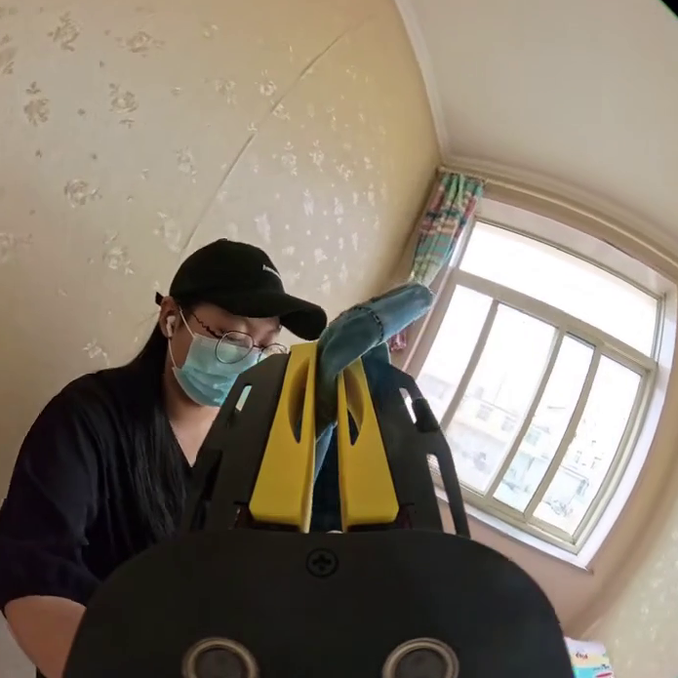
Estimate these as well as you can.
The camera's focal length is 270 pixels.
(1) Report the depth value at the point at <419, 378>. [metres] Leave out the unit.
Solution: 1.746
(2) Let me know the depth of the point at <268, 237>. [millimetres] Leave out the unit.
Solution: 890
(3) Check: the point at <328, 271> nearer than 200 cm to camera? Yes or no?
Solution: yes
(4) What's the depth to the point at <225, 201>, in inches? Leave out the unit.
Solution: 28.1
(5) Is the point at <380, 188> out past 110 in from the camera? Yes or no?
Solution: no
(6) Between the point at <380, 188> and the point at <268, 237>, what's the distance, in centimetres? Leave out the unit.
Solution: 72.5
